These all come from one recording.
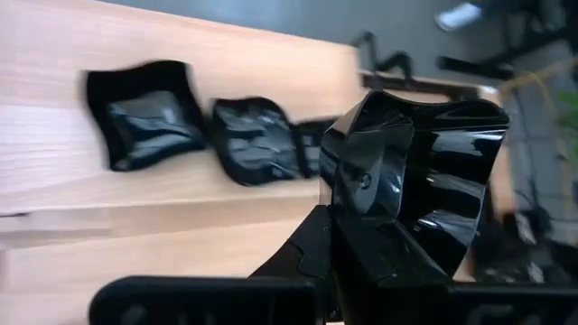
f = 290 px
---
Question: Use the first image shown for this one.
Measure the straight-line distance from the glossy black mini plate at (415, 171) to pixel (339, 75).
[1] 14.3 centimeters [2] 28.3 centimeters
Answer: [2]

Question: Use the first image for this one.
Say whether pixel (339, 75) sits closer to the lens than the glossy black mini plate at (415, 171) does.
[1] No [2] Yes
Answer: [1]

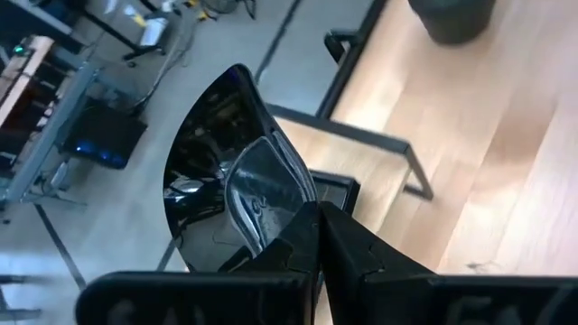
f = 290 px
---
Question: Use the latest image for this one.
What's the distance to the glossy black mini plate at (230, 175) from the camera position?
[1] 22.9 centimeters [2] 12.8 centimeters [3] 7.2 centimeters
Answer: [2]

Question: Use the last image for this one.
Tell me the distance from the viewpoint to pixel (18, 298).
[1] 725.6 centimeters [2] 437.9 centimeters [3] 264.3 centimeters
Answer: [3]

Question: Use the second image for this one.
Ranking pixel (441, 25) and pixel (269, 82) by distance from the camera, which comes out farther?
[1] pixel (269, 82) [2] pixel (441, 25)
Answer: [1]

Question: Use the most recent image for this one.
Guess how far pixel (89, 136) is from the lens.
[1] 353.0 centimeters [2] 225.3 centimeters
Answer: [2]

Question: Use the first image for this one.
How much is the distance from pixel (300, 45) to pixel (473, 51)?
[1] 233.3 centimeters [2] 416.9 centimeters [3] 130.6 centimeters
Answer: [1]

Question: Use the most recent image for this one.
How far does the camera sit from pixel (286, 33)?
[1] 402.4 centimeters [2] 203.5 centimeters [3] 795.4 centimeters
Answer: [2]

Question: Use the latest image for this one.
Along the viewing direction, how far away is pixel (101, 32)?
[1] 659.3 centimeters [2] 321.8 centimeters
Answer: [2]

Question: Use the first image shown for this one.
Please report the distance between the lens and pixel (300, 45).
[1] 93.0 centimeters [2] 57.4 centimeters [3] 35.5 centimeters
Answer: [3]

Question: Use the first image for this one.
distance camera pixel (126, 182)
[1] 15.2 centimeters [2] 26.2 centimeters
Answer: [2]

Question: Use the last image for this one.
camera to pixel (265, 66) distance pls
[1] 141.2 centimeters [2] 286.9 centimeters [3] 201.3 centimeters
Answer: [3]

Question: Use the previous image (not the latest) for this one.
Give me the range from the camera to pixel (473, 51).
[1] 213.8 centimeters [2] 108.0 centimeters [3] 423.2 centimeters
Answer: [1]

